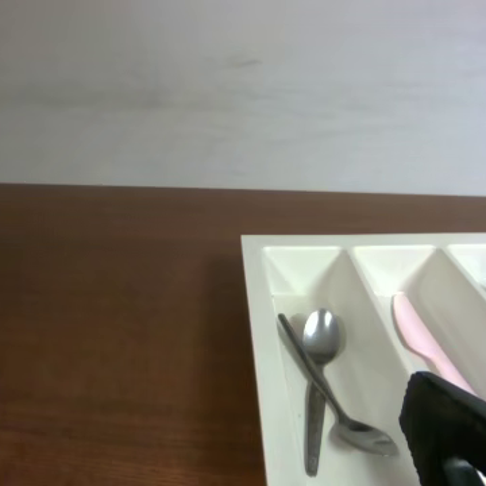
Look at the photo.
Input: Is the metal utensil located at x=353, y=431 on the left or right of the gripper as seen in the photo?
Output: Right.
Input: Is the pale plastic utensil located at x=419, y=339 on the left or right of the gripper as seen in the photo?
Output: Right.
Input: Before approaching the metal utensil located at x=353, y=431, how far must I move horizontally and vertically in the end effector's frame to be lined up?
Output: 9.8 centimeters right, 15.9 centimeters down.
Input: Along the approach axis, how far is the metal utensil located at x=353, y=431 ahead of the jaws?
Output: 12.8 centimeters.
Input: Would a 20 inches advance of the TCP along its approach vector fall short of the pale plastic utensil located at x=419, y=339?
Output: No.
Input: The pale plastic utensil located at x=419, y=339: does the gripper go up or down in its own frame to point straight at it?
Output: Down.
